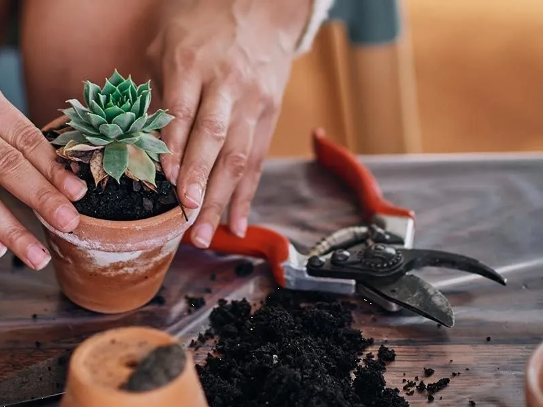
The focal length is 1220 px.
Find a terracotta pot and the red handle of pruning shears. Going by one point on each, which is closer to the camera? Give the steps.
Terracotta pot: at (115, 257), depth ≈ 67.0 cm
Red handle of pruning shears: at (252, 246), depth ≈ 74.4 cm
Comparison: 67.0 < 74.4
Answer: terracotta pot
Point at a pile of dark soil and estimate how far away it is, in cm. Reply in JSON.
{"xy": [298, 389], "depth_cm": 59.8}
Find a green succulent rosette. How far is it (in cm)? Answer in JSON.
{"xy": [115, 131], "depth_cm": 64.1}
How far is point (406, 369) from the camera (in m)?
0.655
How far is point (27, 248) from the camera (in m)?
0.675
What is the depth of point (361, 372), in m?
0.636
